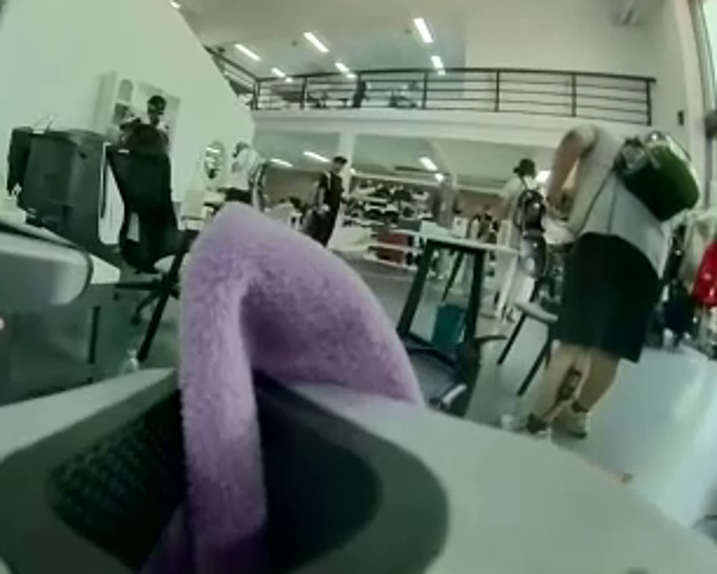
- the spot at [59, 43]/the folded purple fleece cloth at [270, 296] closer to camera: the folded purple fleece cloth at [270, 296]
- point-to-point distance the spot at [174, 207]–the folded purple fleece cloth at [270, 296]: 1.86 meters
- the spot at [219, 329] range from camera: 0.08 meters
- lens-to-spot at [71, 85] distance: 1.96 meters
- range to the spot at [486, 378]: 2.36 meters
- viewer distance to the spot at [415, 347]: 2.44 meters
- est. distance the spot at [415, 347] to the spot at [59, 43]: 3.64 meters
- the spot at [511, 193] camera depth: 3.80 meters
